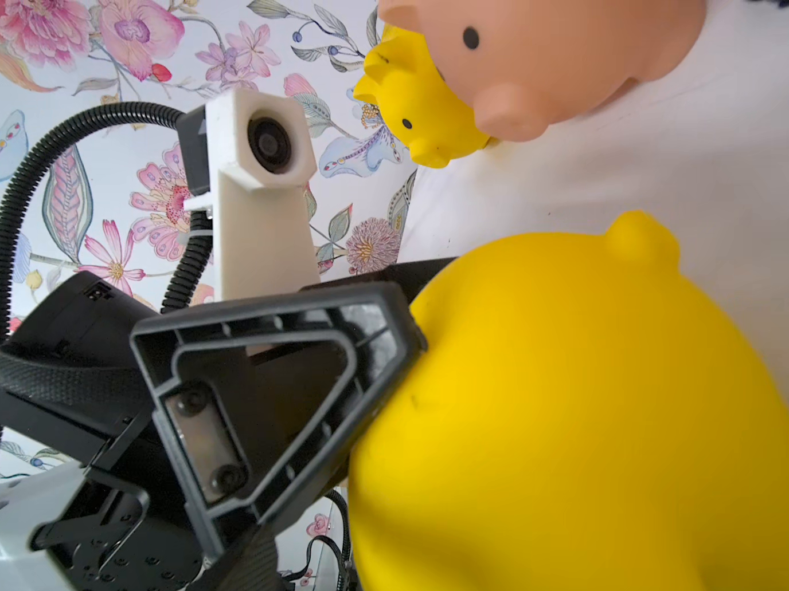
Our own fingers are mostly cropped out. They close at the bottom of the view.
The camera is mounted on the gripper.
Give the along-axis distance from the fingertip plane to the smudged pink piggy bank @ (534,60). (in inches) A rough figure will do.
Roughly 4 inches.
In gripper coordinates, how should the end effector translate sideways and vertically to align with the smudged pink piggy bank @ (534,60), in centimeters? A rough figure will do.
You'd move 4 centimeters to the right and 11 centimeters up.
